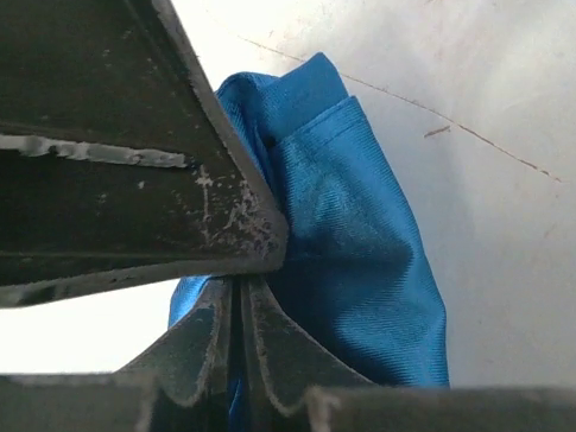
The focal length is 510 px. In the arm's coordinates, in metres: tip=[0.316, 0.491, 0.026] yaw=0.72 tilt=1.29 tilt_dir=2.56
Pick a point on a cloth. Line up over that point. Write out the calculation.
Cloth: at (354, 287)
Where the gripper would land: (262, 285)
Gap right in the picture ≈ 0.042 m
Gap up in the picture ≈ -0.007 m
Picture right, in the arm's axes = (cos(yaw), sin(yaw)) = (cos(0.72), sin(0.72)) = (0.752, 0.659)
Picture up, in the arm's axes = (-sin(yaw), cos(yaw)) = (-0.659, 0.752)
Move = gap right · picture right + gap up · picture up = 0.042 · (0.752, 0.659) + (-0.007) · (-0.659, 0.752) = (0.036, 0.022) m
New position = tip + move = (0.316, 0.491) + (0.036, 0.022) = (0.352, 0.513) m
Distance to move = √(0.036² + 0.022²) = 0.042 m
Already lined up (within 0.02 m)? 0.042 ≥ 0.02, so no
